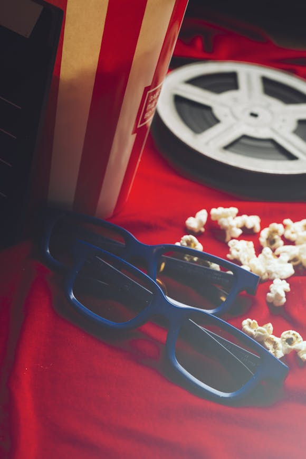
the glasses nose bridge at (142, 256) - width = 0.9 inches
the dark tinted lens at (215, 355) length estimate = 2.0 inches
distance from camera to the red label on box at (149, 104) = 21.3 inches
